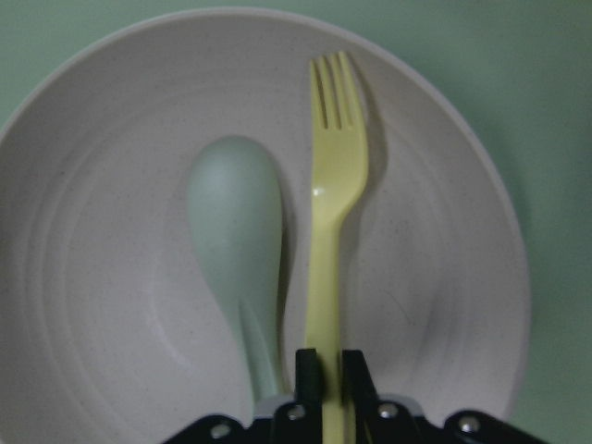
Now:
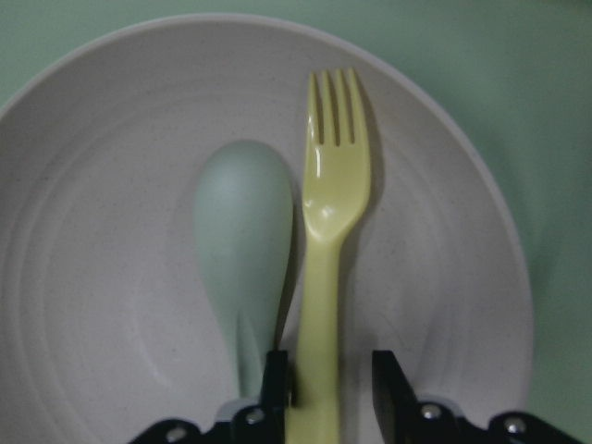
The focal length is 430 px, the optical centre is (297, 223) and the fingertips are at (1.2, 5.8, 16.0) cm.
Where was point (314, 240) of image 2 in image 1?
[316, 220]
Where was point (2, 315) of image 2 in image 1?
[27, 305]
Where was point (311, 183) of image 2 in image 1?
[315, 168]
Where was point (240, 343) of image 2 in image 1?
[244, 327]
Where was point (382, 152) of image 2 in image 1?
[384, 136]
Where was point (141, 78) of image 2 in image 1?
[149, 72]
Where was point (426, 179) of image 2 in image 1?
[426, 161]
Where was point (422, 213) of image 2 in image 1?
[423, 192]
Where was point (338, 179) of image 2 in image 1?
[340, 161]
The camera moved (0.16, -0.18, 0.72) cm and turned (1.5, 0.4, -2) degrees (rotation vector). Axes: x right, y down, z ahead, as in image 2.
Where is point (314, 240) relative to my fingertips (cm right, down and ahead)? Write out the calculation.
Same point in image 1: (316, 220)
Lens distortion: small
Corrected for the turn = (316, 220) rotated by (-1.5, -0.4, 2) degrees = (313, 232)
Parallax in y = 232 - 240 = -8 px, too small to triangulate
Depth by eye ~ 15.0 cm
Right of the camera = (x - centre x) * depth / focal length = (314 - 297) * 15.0 / 430 = 0.6 cm
Down from the camera = (y - centre y) * depth / focal length = (240 - 223) * 15.0 / 430 = 0.6 cm
From the fingertips = (right, down, depth) - fingertips = (0.6, 0.6, 15.0) - (1.2, 5.8, 16.0) = (-0.6, -5.2, -1.0) cm
Between the fingers? no
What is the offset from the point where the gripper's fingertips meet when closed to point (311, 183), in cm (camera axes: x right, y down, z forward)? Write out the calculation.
Same point in image 1: (315, 168)
Lens distortion: small
Corrected for the turn = (315, 168) rotated by (-1.5, -0.4, 2) degrees = (314, 180)
Parallax in x = 314 - 311 = 3 px, too small to triangulate
Depth by eye ~ 14.9 cm
Right of the camera = (x - centre x) * depth / focal length = (311 - 297) * 14.9 / 430 = 0.5 cm
Down from the camera = (y - centre y) * depth / focal length = (183 - 223) * 14.9 / 430 = -1.4 cm
From the fingertips = (right, down, depth) - fingertips = (0.5, -1.4, 14.9) - (1.2, 5.8, 16.0) = (-0.7, -7.2, -1.1) cm
Between the fingers? no
